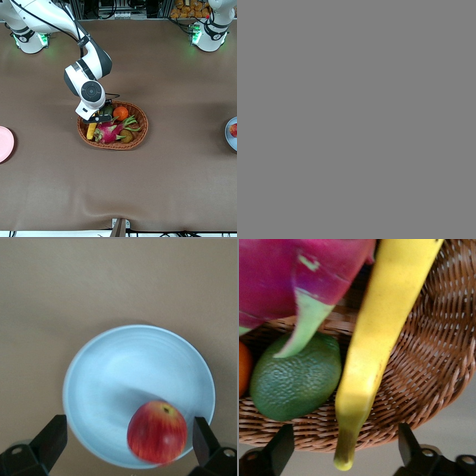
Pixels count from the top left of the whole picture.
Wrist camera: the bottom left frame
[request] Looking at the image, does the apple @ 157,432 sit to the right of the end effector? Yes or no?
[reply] Yes
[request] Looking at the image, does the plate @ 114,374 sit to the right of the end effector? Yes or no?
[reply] No
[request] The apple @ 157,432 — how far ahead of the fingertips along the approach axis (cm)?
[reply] About 7.9 centimetres
